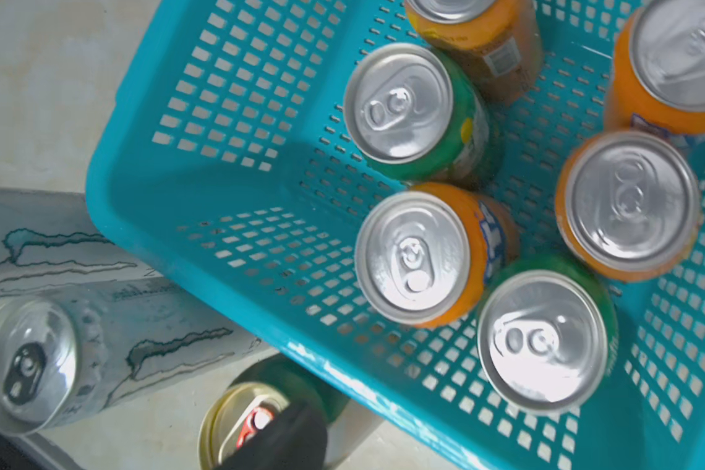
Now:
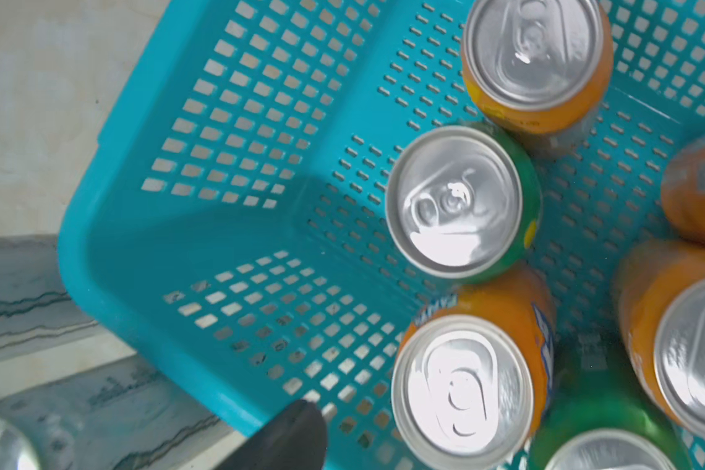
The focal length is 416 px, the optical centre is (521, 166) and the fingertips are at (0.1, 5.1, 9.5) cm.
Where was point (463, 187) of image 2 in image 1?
[405, 91]
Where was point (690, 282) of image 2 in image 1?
[591, 146]
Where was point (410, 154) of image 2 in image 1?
[363, 73]
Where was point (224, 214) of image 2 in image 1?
[225, 171]
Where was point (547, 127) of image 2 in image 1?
[474, 42]
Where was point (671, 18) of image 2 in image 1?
out of view
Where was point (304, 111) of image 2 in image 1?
[290, 82]
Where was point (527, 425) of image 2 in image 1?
[467, 278]
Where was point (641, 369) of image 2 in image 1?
[562, 227]
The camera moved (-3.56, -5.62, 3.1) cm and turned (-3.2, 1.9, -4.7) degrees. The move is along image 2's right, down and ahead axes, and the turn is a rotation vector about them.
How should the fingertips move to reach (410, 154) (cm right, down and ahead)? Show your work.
Match in image 1: (363, 73)
Lens distortion: small
Without the rotation = (363, 73) rotated by (3.2, -1.9, 4.7) degrees = (354, 33)
Shift in y = 33 − 154 = -121 px
Pixels from centre = 33 − 166 = -133 px
Depth = (focal length × move down − pixels from centre × move ahead) ÷ shift = (416 × (-5.62) − (-133) × 3.1) ÷ (-121) = (-2337.92 − (-412.3)) ÷ (-121) = -1925.62 ÷ (-121) = 15.9 cm
Right of the camera = (x − centre x) × depth ÷ focal length = (410 − 521) × 15.9 ÷ 416 = -4.2 cm
Down from the camera = (y − centre y) × depth ÷ focal length = (154 − 166) × 15.9 ÷ 416 = -0.5 cm
Offset = (right, down, depth) − fingertips = (-4.2, -0.5, 15.9) − (0.1, 5.1, 9.5) = (-4.3, -5.6, 6.4) cm
Between the fingers? no
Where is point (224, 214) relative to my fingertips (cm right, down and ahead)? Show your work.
Match in image 1: (225, 171)
Lens distortion: small
Without the rotation = (225, 171) rotated by (3.2, -1.9, 4.7) degrees = (204, 122)
Shift in y = 122 − 214 = -92 px
Pixels from centre = 122 − 166 = -44 px
Depth = (focal length × move down − pixels from centre × move ahead) ÷ shift = (416 × (-5.62) − (-44) × 3.1) ÷ (-92) = (-2337.92 − (-136.4)) ÷ (-92) = -2201.52 ÷ (-92) = 23.9 cm
Right of the camera ≈ -17.1 cm
Down from the camera ≈ 2.6 cm
Offset = (right, down, depth) − fingertips = (-17.1, 2.6, 23.9) − (0.1, 5.1, 9.5) = (-17.2, -2.5, 14.4) cm
Between the fingers? no
